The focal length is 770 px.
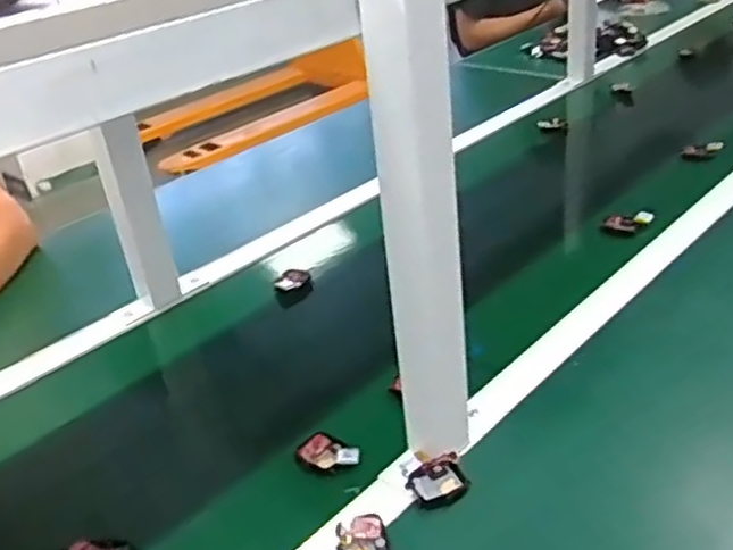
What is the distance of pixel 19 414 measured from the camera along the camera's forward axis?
78.2cm

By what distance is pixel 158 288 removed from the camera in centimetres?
89.8

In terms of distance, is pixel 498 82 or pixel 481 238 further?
pixel 481 238

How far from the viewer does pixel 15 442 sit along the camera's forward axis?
751mm

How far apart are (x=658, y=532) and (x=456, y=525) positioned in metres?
0.147

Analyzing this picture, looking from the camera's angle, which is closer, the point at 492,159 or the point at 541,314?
the point at 492,159

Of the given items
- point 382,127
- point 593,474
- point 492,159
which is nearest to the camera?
point 382,127

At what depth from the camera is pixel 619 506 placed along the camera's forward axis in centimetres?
57.5

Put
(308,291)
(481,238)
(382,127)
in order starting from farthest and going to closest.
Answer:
(481,238) > (308,291) > (382,127)

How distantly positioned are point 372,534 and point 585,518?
0.522 ft

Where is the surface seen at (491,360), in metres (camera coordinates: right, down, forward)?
(0.382, 0.262, 2.344)

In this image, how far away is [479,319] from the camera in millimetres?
2282

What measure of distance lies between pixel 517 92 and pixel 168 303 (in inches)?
37.69

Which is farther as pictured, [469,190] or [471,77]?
[469,190]

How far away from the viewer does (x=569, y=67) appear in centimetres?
138.5

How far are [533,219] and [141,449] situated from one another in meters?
1.325

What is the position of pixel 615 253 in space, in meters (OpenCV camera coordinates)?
(0.491, -0.042, 1.505)

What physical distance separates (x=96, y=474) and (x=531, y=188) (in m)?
1.302

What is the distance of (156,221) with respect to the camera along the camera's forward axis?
0.866 metres

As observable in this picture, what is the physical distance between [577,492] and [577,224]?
1.007m

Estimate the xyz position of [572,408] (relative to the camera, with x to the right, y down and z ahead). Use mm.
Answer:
(180, 117, 667)

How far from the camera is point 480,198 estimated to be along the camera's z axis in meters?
1.949

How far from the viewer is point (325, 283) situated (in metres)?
0.929
